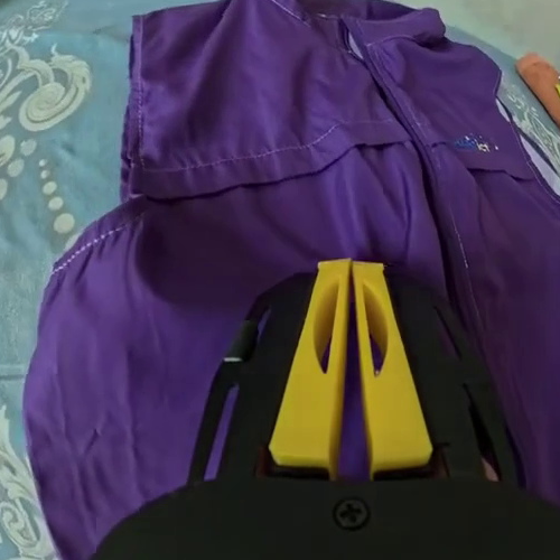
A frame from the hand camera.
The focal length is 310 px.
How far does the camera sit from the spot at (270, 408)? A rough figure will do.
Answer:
7 centimetres
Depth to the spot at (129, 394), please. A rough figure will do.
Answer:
13 centimetres
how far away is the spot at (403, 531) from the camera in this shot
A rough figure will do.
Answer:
4 centimetres
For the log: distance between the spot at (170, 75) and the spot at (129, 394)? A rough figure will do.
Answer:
20 centimetres
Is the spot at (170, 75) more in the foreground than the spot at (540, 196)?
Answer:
yes
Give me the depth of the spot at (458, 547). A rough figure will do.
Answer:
4 centimetres
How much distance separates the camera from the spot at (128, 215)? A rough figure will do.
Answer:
16 centimetres
